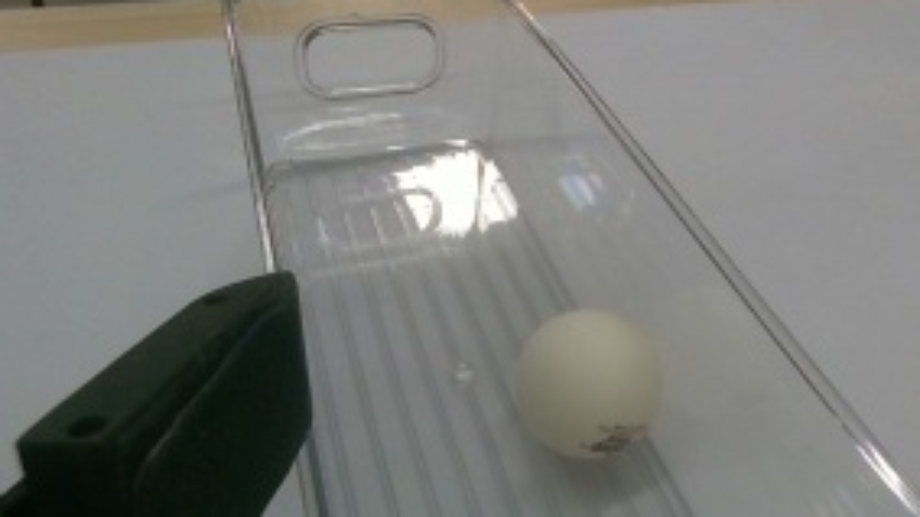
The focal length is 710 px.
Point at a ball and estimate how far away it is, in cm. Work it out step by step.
Position in the image: (590, 385)
Edge pixels: (515, 383), (661, 383)
Apparent span = 661 − 515 = 146 px
Actual span ≈ 3.9 cm
Distance from the camera = focal length × actual span ÷ apparent span = 710 × 3.9 ÷ 146 = 19.0 cm
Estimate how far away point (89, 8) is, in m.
0.41
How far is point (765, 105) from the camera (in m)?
0.37
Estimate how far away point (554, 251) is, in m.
0.27
